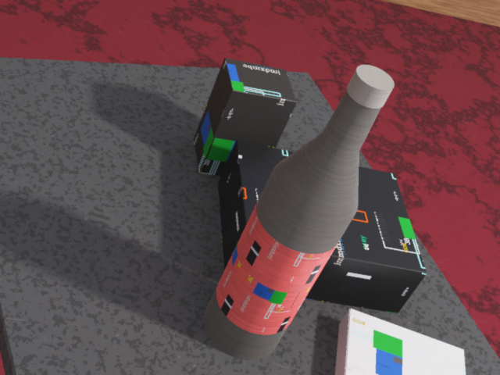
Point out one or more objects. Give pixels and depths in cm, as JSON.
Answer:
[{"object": "box", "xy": [242, 112], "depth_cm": 85.2}]

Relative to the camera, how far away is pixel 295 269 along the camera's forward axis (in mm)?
652

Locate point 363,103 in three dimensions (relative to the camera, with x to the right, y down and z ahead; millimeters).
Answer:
(82, -61, 570)

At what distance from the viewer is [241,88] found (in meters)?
0.837

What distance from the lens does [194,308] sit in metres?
0.757

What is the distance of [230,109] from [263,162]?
0.218ft

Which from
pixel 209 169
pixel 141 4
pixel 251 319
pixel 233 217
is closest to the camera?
pixel 251 319

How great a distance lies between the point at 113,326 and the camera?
27.98 inches

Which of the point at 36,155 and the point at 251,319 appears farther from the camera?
the point at 36,155

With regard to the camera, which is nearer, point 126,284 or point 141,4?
point 126,284

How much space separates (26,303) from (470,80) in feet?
10.075

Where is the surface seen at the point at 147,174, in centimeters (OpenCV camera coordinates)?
(-11.3, -1.4, 87.3)

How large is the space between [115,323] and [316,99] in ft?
1.673

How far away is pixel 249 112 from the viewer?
2.799 ft

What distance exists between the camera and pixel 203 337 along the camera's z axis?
0.736 meters

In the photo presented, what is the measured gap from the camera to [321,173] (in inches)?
23.83

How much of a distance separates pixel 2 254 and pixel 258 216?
0.817ft

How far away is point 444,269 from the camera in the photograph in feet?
8.073
